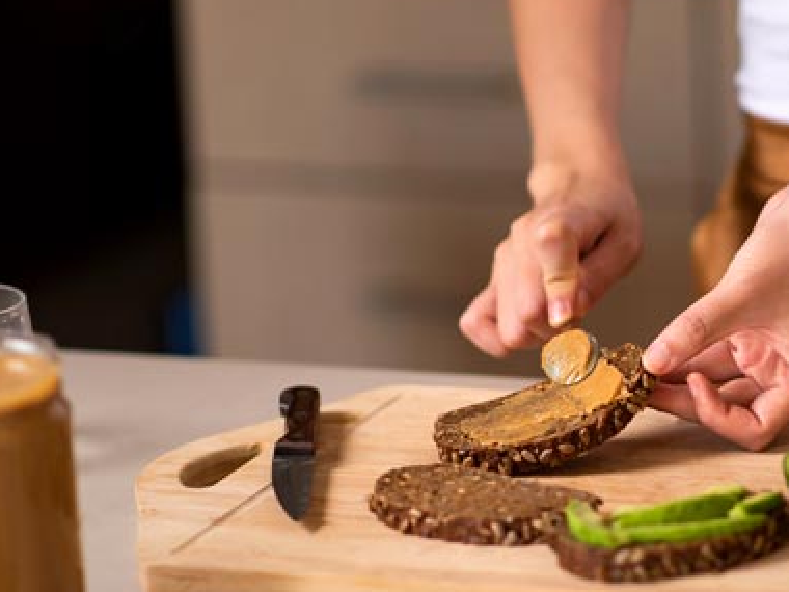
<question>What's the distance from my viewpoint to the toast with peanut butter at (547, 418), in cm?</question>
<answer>Approx. 192.6 cm</answer>
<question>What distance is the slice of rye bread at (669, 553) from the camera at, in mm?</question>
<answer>Approx. 1729 mm</answer>
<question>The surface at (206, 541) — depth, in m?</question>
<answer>Approx. 1.802 m</answer>
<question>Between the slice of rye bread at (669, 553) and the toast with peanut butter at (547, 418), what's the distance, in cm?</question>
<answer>Approx. 21.7 cm</answer>
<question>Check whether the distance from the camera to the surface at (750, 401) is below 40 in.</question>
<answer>No</answer>
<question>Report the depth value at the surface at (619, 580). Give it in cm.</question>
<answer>Approx. 172.9 cm</answer>
